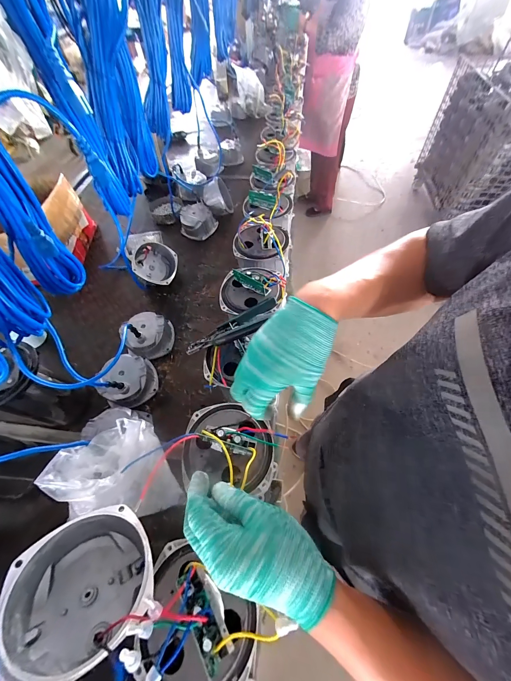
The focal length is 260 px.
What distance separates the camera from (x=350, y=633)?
21.0cm

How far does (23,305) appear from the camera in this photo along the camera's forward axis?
0.402 m

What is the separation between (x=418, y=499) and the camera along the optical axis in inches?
8.67

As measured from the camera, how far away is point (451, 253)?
28.6 centimetres

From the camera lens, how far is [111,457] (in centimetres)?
49.9

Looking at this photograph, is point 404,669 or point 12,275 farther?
point 12,275

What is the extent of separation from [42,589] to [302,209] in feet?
9.244

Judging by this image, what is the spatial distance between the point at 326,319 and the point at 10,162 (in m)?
0.475

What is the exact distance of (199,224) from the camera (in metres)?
0.977

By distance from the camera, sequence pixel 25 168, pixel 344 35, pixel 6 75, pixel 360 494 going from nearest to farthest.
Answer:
pixel 360 494 < pixel 6 75 < pixel 25 168 < pixel 344 35

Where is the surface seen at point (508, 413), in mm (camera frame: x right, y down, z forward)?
(157, 45, 161)

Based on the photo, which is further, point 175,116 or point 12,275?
point 175,116

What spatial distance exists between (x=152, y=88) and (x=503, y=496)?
1.114m

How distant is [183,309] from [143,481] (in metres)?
0.489

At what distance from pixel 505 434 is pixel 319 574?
190 mm

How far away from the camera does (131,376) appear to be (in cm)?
62.5

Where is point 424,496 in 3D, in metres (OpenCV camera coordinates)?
(0.141, 0.130, 0.215)

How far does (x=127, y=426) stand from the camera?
0.462 metres

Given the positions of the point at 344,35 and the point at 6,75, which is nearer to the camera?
the point at 6,75

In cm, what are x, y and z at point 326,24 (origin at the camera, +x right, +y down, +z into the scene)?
(37.7, -168.5, 137.9)

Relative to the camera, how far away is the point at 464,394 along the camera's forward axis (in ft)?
0.615

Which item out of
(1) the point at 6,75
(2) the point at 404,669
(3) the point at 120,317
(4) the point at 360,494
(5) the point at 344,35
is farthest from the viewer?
(5) the point at 344,35

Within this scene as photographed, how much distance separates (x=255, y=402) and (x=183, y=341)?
530mm
